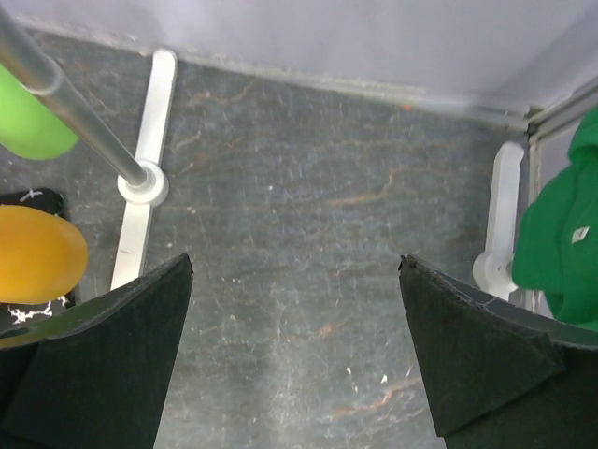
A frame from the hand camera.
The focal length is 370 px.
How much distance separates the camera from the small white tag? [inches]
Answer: 12.4 in
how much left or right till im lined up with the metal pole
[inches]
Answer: 6.0 in left
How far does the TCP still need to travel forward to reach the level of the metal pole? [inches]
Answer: 4.9 in
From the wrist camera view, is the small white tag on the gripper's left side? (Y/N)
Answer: N
